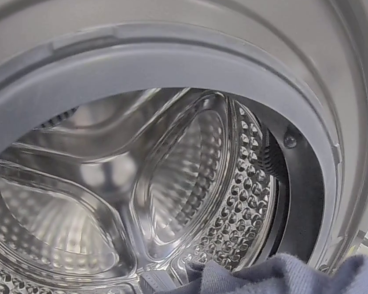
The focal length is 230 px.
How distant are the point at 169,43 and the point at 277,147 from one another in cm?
14.4

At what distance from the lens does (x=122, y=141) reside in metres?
0.370

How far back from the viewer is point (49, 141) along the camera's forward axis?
32.8 centimetres

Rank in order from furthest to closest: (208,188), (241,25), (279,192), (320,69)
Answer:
(208,188) > (279,192) > (320,69) > (241,25)

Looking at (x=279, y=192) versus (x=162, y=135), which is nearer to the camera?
(x=279, y=192)

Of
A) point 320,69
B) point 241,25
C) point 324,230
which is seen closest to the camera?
point 241,25

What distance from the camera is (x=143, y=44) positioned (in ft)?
0.245

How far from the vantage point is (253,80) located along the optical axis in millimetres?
97

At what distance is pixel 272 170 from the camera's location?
20.8cm

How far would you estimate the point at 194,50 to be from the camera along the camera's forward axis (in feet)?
0.270

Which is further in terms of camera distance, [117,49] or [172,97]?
[172,97]

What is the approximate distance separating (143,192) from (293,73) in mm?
347

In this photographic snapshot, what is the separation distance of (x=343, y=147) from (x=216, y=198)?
0.341 m

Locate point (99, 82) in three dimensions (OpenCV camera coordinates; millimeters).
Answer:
(-27, -21, 73)

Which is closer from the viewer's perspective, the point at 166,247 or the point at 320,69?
the point at 320,69

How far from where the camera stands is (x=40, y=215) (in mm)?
348

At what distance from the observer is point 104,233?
15.73 inches

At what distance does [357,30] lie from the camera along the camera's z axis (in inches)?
4.68

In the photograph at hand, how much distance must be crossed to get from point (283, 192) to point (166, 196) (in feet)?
0.870

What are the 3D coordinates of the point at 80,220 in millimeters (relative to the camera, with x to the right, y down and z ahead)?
(-185, 120, 379)

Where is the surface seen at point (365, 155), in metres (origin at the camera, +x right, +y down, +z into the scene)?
(0.172, -0.001, 0.178)

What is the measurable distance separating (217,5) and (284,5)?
3.8 centimetres

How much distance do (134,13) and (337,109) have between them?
14.1 cm
